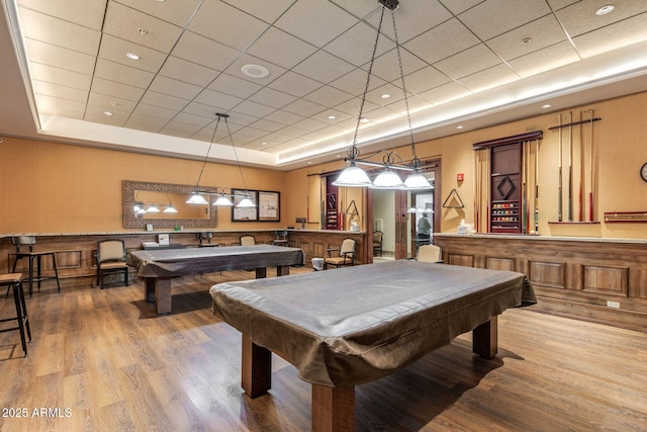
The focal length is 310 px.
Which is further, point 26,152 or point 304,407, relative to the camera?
point 26,152

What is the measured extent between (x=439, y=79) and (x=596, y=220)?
8.98 feet

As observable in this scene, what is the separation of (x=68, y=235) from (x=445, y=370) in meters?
6.82

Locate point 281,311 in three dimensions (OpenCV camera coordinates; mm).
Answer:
(-233, 527, 1725)

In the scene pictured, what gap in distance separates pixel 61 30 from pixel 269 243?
21.5 feet

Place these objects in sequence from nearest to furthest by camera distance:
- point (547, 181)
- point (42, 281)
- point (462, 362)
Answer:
point (462, 362) → point (547, 181) → point (42, 281)

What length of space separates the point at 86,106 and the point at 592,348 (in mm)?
7557

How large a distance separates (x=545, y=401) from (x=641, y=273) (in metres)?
2.63

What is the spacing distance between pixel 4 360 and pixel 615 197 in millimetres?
6736

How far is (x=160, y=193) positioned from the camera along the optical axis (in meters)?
7.26

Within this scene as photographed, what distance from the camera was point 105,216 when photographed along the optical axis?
6.59 metres

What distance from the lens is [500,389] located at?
2350 mm

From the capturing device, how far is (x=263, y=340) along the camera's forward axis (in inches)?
68.6

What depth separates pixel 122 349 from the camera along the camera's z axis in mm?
3035

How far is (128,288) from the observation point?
5.68 m

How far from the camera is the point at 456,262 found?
525 cm

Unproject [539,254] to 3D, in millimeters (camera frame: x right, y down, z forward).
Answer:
(3023, 538, 4355)

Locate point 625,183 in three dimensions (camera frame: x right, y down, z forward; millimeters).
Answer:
(3701, -397, 3814)

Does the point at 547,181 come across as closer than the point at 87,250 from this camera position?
Yes

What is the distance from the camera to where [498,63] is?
3730 millimetres

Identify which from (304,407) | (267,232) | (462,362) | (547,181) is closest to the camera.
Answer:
(304,407)

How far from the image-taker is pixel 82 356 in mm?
2865

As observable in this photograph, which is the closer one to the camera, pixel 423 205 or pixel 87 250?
pixel 87 250
